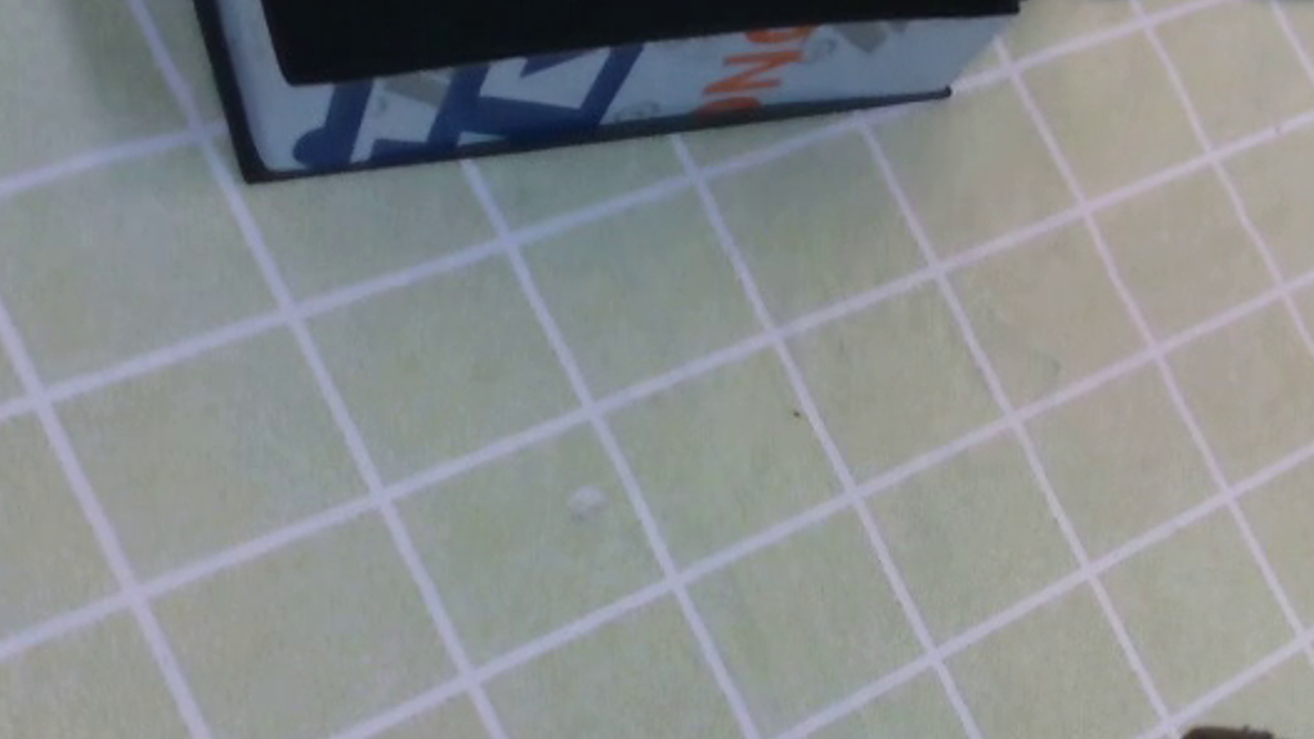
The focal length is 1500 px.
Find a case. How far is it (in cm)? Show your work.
Position in the image: (608, 11)
Opposite edges: (210, 41), (986, 41)
Span in pixels = 986 - 210 = 776 px
Real span ≈ 16.8 cm
Distance from the camera = focal length · real span / span in pixels = 1500 · 16.8 / 776 = 32.5 cm
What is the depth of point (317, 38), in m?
0.272
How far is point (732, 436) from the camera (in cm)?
32.4
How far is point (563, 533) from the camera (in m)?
0.305
